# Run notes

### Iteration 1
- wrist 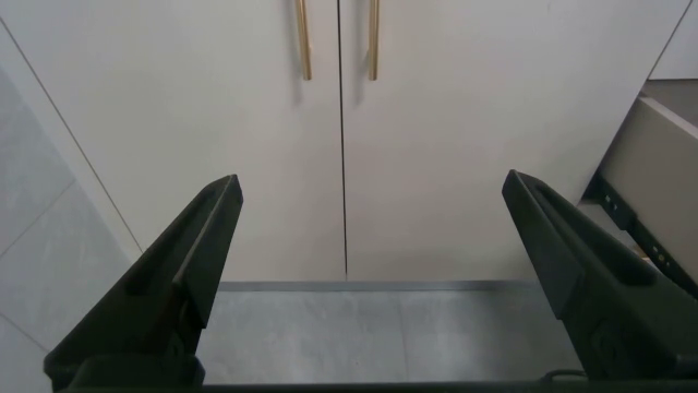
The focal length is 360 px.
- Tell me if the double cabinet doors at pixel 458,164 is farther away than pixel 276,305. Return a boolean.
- False

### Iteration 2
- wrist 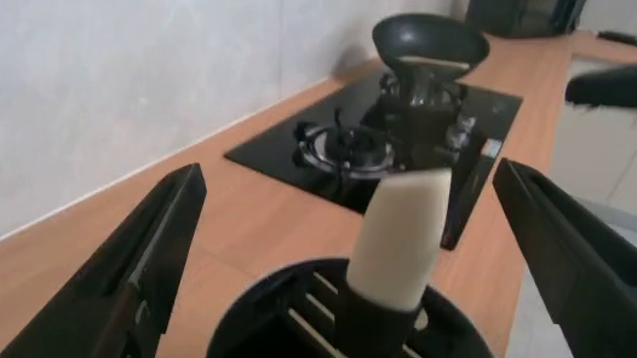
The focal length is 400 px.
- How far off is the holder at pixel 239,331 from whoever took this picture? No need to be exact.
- 8 in
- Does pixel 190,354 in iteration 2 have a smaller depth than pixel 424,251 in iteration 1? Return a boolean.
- True
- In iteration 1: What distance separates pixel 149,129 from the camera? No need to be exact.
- 20 in
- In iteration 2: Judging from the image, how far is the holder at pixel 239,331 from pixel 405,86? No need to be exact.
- 29 in
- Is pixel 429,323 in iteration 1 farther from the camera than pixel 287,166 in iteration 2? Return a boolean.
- True
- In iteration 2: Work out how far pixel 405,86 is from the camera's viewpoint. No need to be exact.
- 33 in
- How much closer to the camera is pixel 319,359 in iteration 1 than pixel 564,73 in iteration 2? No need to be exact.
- 18 in
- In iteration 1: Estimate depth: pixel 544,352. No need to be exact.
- 30 in
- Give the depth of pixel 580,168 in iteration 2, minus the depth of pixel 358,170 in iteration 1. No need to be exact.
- 44 in
